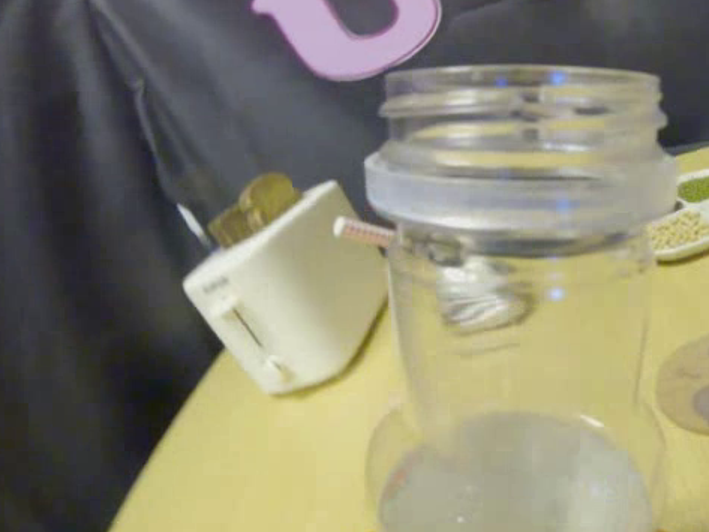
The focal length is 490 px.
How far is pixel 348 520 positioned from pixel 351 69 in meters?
0.750

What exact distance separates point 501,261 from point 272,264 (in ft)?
1.240

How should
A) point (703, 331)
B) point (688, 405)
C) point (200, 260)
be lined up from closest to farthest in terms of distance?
1. point (688, 405)
2. point (703, 331)
3. point (200, 260)

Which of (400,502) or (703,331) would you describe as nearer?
(400,502)

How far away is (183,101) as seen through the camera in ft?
2.903

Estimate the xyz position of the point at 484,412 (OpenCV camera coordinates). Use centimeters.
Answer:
(2.0, 2.7, 7.2)

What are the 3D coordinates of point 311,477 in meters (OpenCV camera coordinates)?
(-0.043, 0.180, 0.348)

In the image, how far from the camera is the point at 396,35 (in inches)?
28.78

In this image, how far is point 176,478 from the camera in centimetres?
47.8

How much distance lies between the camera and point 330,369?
0.464m

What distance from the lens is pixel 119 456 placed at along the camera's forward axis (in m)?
0.730

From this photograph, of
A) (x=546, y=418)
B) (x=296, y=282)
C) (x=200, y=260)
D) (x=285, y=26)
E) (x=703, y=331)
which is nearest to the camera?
(x=546, y=418)

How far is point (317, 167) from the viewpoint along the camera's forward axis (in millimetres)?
859

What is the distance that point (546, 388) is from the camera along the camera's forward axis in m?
0.068

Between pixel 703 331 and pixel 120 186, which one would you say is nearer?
pixel 703 331

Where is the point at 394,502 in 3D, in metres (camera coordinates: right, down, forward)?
(0.005, 0.052, 0.085)

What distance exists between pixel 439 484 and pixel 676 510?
0.170 m

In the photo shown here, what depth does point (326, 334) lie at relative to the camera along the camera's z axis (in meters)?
0.456

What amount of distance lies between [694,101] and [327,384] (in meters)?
0.716

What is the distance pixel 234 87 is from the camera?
0.845m

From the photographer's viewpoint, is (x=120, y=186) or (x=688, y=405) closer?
(x=688, y=405)

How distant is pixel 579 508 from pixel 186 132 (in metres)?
0.993

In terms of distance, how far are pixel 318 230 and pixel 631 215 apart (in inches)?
17.56
